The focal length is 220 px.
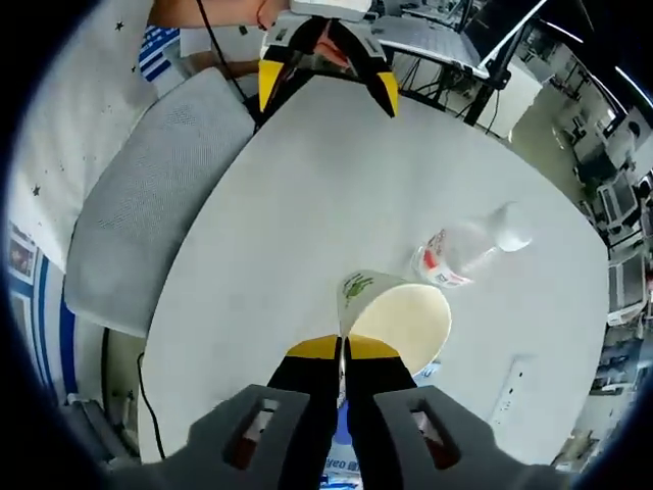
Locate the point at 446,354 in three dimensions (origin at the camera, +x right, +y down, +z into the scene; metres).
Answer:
(0.147, 0.160, 0.235)

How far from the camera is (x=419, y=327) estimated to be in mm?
114

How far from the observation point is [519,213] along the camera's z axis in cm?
10.5

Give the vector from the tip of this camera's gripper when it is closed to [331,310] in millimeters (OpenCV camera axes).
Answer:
(-20, 35, 126)

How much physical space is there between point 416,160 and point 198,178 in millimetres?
371

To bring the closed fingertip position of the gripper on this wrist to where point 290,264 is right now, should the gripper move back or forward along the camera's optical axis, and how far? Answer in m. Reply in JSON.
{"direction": "forward", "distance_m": 0.144}

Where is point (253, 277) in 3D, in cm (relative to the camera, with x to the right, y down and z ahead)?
(-11.1, 5.2, 26.4)

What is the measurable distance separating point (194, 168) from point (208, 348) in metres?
0.28

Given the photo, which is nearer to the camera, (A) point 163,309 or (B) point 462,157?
(A) point 163,309

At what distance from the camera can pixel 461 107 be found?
4.755 feet

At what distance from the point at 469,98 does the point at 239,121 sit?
7.190 ft

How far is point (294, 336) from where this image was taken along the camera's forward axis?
0.793ft

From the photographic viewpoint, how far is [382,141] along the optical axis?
0.35 m

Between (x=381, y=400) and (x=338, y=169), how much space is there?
1.023 feet

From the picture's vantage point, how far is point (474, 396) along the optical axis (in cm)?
20.9

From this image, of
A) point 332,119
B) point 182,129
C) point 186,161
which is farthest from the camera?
point 332,119

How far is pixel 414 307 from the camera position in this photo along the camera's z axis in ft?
0.37

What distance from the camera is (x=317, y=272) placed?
10.61 inches

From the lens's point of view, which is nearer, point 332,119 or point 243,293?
point 243,293

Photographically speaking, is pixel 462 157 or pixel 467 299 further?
pixel 462 157

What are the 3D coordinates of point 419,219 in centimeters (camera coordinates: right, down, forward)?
(11.9, -2.6, 29.8)

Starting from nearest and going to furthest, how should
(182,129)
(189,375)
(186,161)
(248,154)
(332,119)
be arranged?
(189,375), (182,129), (186,161), (248,154), (332,119)

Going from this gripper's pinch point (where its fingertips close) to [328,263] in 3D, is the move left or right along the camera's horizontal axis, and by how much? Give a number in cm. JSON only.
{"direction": "left", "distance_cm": 2.5}

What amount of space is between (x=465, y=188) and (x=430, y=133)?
133 mm

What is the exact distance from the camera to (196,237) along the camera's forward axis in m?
0.28

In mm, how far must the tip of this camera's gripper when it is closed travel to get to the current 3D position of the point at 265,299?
166

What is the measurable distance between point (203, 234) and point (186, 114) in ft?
0.63
